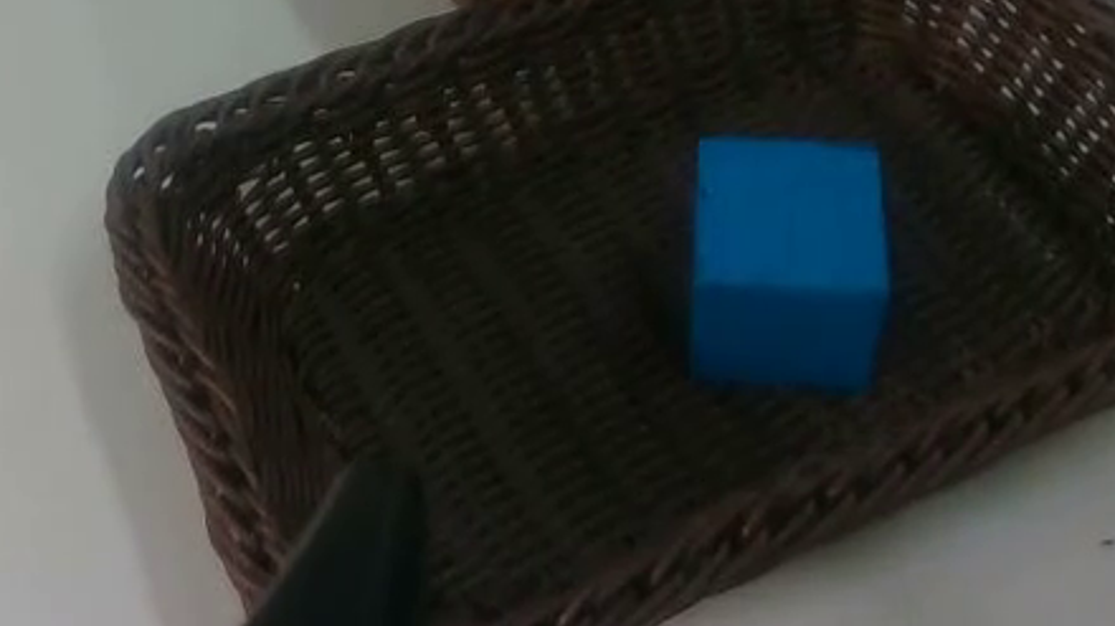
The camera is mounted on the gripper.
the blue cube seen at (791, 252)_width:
49 mm.
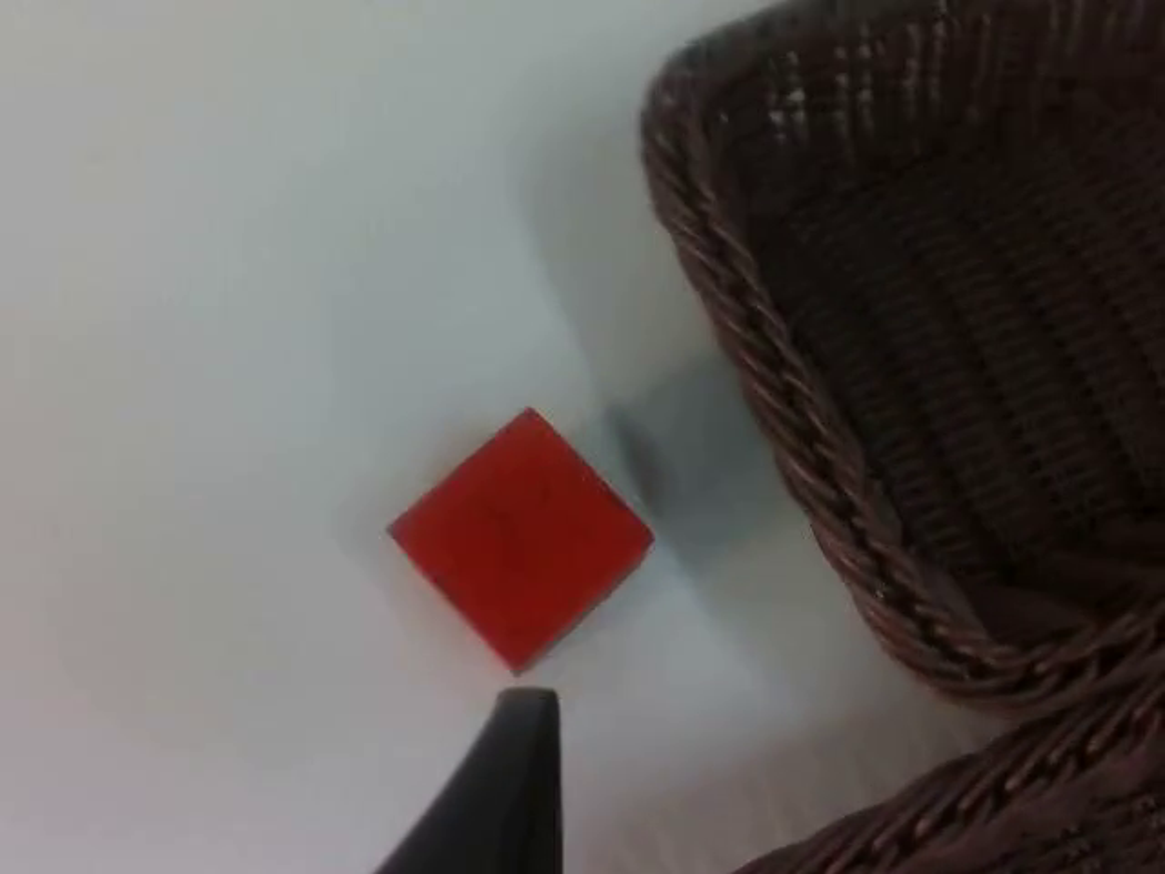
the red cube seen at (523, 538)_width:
48 mm.
